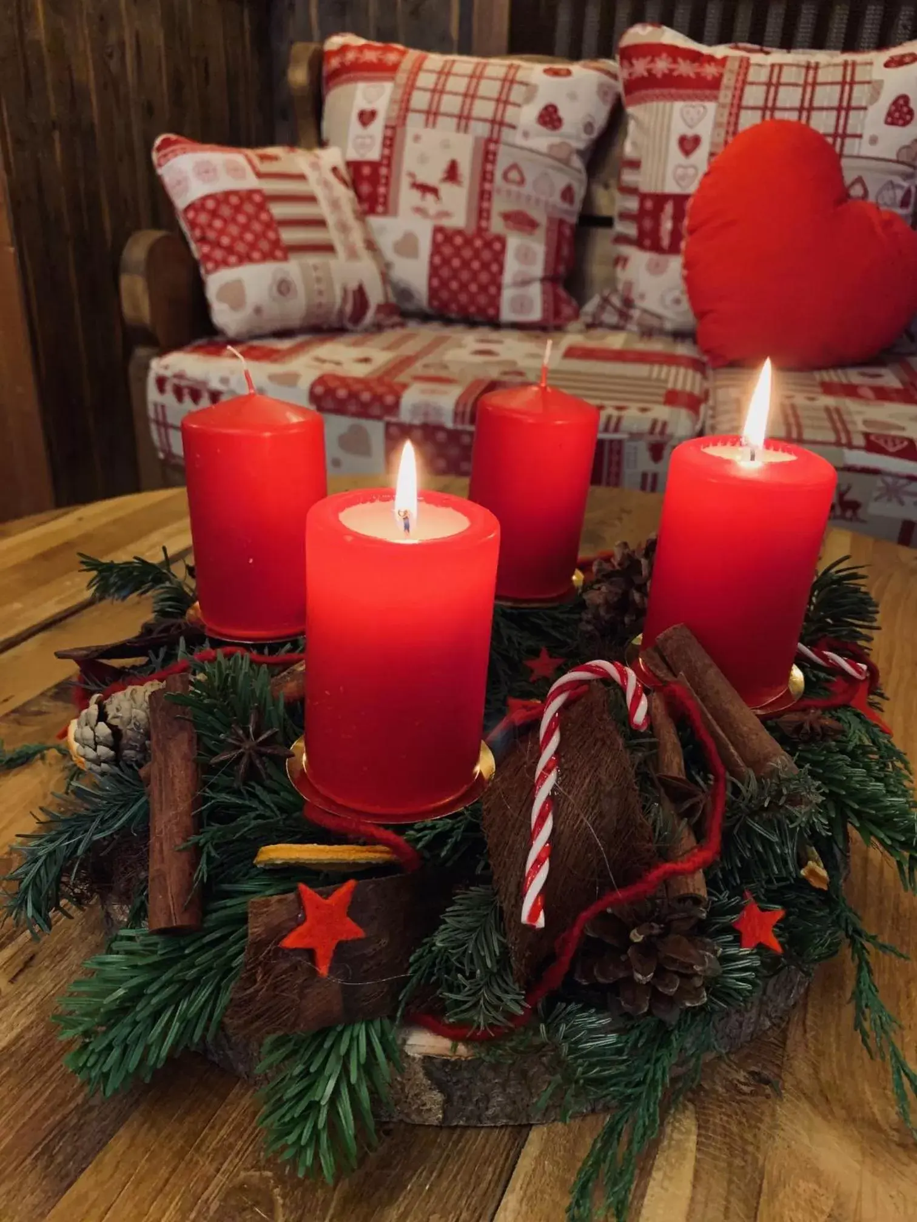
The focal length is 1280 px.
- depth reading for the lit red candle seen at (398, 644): 0.41 m
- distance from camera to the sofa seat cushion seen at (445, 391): 1.16 m
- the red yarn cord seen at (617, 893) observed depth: 0.39 m
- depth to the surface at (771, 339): 1.27 m
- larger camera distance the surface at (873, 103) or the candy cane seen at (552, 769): the surface at (873, 103)
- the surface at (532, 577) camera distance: 0.59 m
